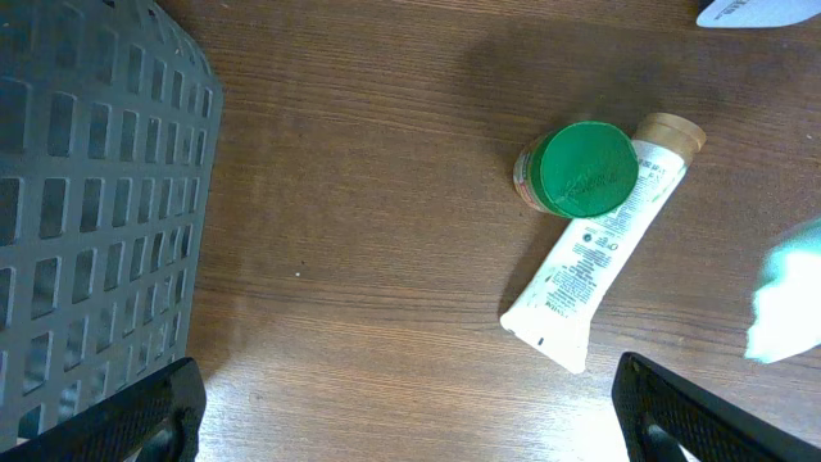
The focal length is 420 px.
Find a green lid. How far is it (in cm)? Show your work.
Pixel: (585, 164)
Opposite edges: (532, 183), (635, 157)
Span in the image = sqrt((635 - 532)**2 + (183 - 157)**2) = 106 px
Physical span ~ 6.9 cm
Distance from the camera = focal length * physical span / span in the image = 420 * 6.9 / 106 = 27.3 cm
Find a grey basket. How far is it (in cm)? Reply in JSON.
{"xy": [112, 91], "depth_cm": 20.3}
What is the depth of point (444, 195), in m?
0.363
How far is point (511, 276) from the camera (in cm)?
36.9
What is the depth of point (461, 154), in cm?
35.9
